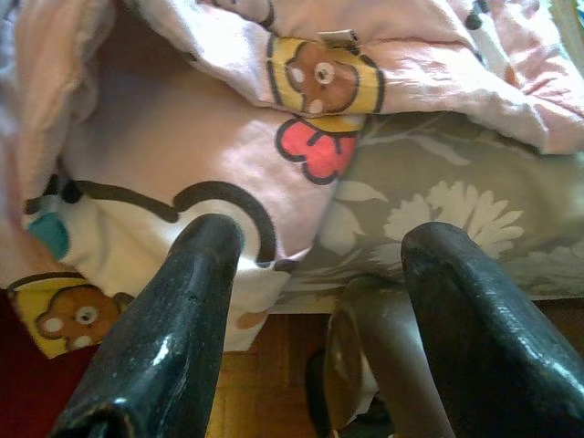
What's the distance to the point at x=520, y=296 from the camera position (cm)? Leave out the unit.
6.5

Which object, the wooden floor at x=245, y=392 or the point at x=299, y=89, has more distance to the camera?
wooden floor at x=245, y=392

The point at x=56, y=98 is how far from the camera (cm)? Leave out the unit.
16.5

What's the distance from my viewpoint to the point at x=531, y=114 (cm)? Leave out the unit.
23.2

